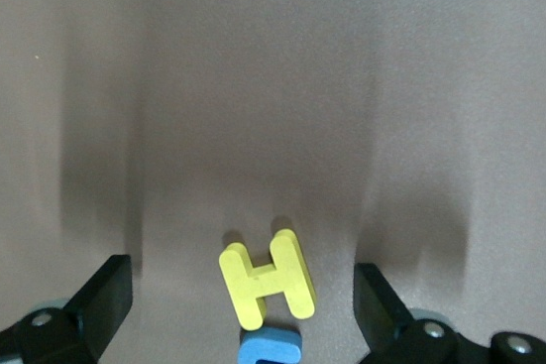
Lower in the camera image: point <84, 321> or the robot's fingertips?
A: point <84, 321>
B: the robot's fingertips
A
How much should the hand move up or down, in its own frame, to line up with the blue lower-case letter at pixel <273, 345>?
down: 1.6 cm
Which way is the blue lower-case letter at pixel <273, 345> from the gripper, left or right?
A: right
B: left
A
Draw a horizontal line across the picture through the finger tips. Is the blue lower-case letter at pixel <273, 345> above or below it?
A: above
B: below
B
